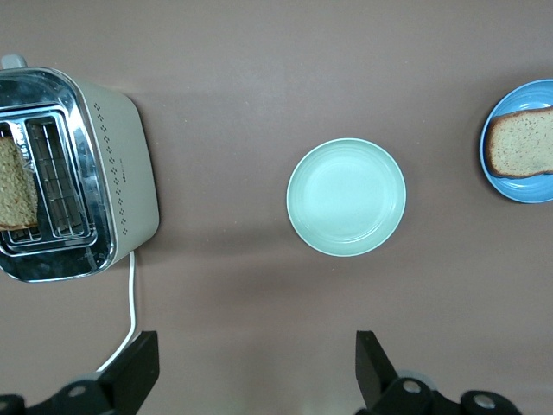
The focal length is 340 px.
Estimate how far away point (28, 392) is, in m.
0.638
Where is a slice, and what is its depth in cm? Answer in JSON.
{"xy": [519, 138], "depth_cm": 53.8}
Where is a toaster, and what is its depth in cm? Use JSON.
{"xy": [75, 130], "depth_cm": 37.7}
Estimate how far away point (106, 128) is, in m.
0.418
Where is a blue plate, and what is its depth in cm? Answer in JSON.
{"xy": [532, 95], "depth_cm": 54.0}
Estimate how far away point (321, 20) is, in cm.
52.8
